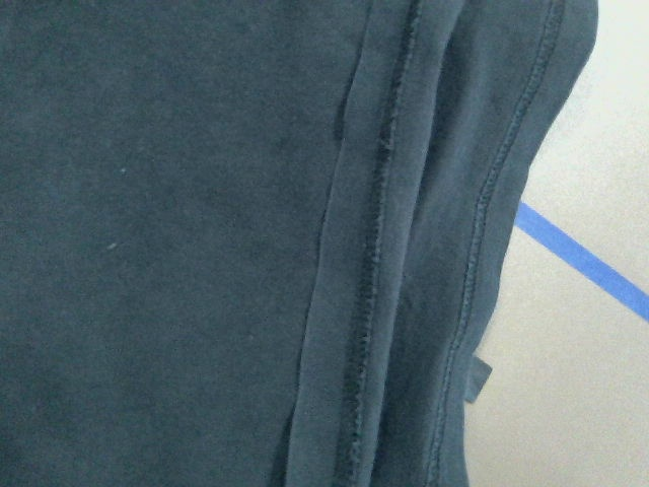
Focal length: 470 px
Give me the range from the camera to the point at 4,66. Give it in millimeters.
Roughly 141 mm.
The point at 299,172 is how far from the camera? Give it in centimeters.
Roughly 15.9 cm.
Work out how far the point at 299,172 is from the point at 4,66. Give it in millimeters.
Roughly 95 mm.
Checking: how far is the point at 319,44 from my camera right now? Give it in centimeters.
Roughly 16.2 cm.
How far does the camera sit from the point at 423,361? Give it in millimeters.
Roughly 166 mm.
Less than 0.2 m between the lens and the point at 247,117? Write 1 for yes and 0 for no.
1
